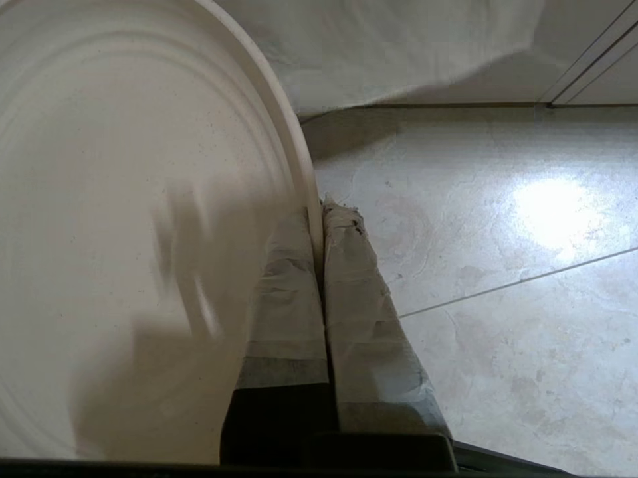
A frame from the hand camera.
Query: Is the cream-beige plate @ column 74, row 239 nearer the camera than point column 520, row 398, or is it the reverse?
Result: Looks like the cream-beige plate @ column 74, row 239.
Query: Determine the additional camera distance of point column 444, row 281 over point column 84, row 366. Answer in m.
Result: I'd say 0.458 metres.
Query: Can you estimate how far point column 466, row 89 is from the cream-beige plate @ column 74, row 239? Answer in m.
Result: Around 0.483 metres.
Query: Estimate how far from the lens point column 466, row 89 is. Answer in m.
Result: Looks like 0.527 metres.
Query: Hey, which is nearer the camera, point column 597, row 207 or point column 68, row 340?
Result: It looks like point column 68, row 340 is nearer.
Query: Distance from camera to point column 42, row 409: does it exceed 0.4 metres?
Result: No
